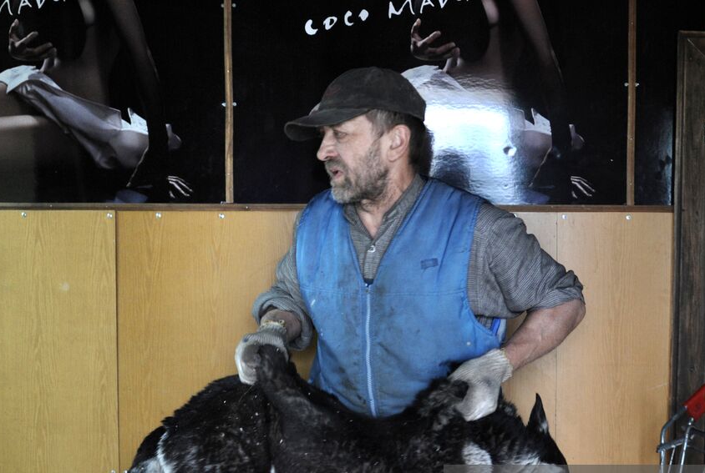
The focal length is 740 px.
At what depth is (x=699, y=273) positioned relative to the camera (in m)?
2.39

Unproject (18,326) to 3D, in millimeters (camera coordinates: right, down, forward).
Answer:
(-1122, 310, 2664)

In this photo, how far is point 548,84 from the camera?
8.03ft

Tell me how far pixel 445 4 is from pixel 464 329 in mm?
1097

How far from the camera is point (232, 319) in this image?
2.55m

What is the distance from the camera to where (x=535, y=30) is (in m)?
2.45

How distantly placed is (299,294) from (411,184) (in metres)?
0.50

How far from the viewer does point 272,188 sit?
100 inches

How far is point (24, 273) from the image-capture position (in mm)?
2660

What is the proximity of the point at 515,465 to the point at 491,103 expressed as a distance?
3.89 ft

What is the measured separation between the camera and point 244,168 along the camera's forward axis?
8.38 ft

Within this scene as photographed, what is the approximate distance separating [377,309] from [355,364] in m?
0.19

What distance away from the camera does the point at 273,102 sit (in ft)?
8.32

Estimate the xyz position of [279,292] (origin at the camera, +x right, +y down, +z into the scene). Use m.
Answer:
(-0.23, 0.18, 2.40)

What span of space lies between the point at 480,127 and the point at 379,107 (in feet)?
1.25

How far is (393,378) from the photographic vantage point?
2260 millimetres

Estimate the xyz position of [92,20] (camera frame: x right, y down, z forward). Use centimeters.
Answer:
(-86, -72, 263)

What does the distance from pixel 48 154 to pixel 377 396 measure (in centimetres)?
139
